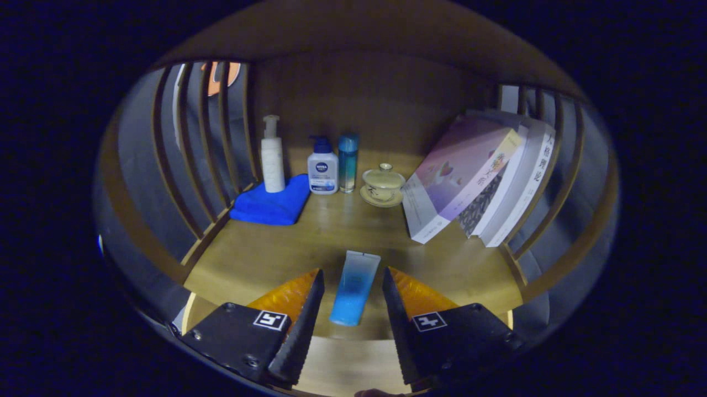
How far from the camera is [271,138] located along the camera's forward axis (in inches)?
11.75

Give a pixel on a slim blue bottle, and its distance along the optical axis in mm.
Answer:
(348, 162), 341 mm

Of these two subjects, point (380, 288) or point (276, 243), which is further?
point (276, 243)

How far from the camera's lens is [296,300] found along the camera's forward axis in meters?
0.09

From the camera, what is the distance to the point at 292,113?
296 mm

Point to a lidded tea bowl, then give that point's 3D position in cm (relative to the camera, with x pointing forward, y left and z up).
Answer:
(383, 184), at (30.7, -4.3, 3.2)

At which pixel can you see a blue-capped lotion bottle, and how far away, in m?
(322, 167), 0.328 m

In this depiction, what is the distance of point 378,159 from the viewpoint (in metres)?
0.36

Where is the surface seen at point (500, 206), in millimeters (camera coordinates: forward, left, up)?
(221, -234, -10)

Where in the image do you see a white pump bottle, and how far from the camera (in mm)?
(272,157), 313 mm

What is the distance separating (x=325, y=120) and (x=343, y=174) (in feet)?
0.44

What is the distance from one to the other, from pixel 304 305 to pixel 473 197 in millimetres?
232

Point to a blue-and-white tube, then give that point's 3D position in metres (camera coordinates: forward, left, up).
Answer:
(354, 288), at (0.165, 0.004, -0.104)

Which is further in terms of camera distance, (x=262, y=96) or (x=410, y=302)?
(x=262, y=96)

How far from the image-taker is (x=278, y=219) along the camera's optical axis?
10.99 inches

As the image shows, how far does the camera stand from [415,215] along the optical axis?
27.8 centimetres

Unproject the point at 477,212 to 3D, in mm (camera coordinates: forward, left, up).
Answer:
(256, -206, -23)

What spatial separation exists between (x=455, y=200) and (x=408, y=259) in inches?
4.53

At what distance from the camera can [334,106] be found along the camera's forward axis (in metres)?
0.29

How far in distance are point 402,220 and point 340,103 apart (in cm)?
27.7

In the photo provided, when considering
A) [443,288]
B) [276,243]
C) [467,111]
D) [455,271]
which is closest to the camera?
[443,288]

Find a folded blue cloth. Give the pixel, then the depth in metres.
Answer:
[273,203], 0.295 metres

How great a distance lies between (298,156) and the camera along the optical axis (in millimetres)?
361
